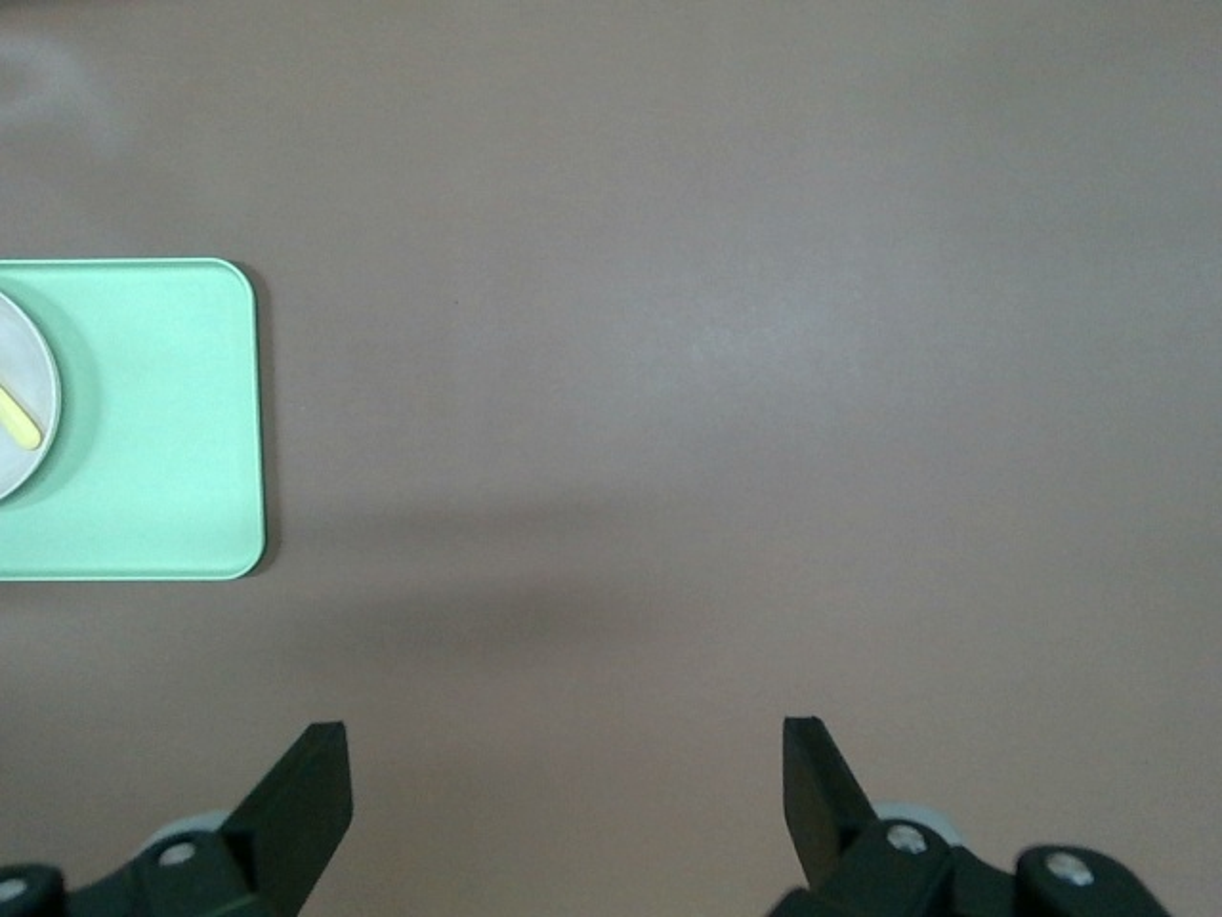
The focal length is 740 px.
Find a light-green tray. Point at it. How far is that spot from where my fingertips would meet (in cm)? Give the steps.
Where the fingertips would meet: at (567, 730), depth ≈ 16.4 cm
Light-green tray: at (146, 491), depth ≈ 61.5 cm
Forward = object depth − fingertip depth = 61.5 − 16.4 = 45.1 cm
Right of the fingertips ≈ -38.3 cm
Down from the fingertips ≈ -3.4 cm
Total distance = √(forward² + right² + down²) = √(45.1² + (-38.3)² + (-3.4)²) = 59.3 cm
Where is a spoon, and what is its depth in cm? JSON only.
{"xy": [20, 425], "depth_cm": 60.6}
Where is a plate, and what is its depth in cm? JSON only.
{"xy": [27, 363], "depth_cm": 60.8}
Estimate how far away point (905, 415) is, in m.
0.601
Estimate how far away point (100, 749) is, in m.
0.634
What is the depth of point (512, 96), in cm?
59.0
